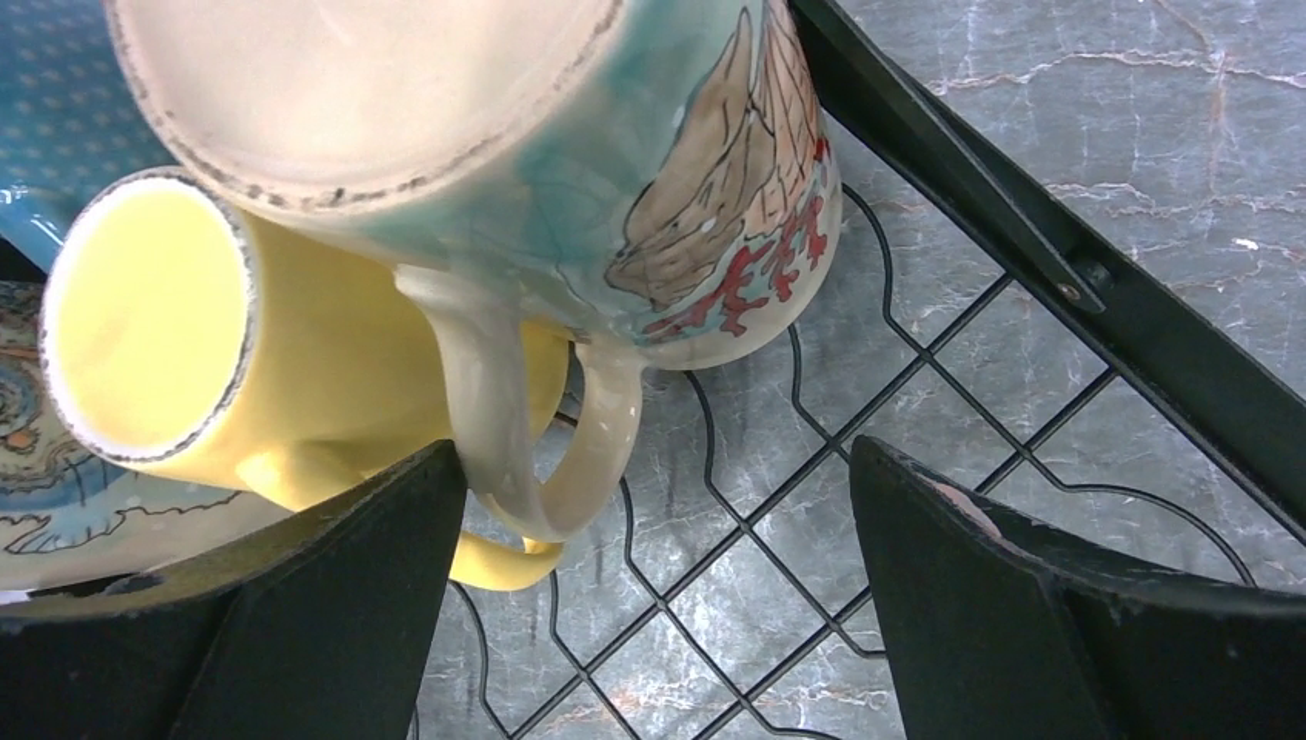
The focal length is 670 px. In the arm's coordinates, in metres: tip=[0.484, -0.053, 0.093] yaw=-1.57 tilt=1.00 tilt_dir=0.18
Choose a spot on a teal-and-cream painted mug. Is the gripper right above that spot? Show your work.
Teal-and-cream painted mug: at (647, 170)
Going straight down, the gripper lands at: (717, 448)
Offset right in the picture ≈ 0.020 m, ignoring height (the point only appears left of the landing spot because of the viewpoint)
Offset up in the picture ≈ 0.036 m
Picture right, in the arm's axes = (cos(yaw), sin(yaw)) = (cos(-1.57), sin(-1.57)) = (0.001, -1.000)
Picture up, in the arm's axes = (-sin(yaw), cos(yaw)) = (1.000, 0.001)
Move = offset right * picture right + offset up * picture up = 0.020 * (0.001, -1.000) + 0.036 * (1.000, 0.001) = (0.036, -0.020) m
Goal = tip + move = (0.484, -0.053) + (0.036, -0.020) = (0.520, -0.073) m
Distance to move = sqrt(0.036^2 + (-0.020)^2) = 0.041 m
Lined up (within 0.02 m)? 0.041 >= 0.02, so no
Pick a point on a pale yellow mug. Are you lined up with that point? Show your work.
Pale yellow mug: at (293, 355)
Going straight down, the gripper lands at: (717, 448)
Offset right in the picture ≈ -0.056 m
Offset up in the picture ≈ 0.019 m
Picture right, in the arm's axes = (cos(yaw), sin(yaw)) = (cos(-1.57), sin(-1.57)) = (0.001, -1.000)
Picture up, in the arm's axes = (-sin(yaw), cos(yaw)) = (1.000, 0.001)
Move = offset right * picture right + offset up * picture up = -0.056 * (0.001, -1.000) + 0.019 * (1.000, 0.001) = (0.019, 0.056) m
Goal = tip + move = (0.484, -0.053) + (0.019, 0.056) = (0.503, 0.003) m
Distance to move = sqrt(0.019^2 + 0.056^2) = 0.059 m
Lined up (within 0.02 m)? 0.059 >= 0.02, so no
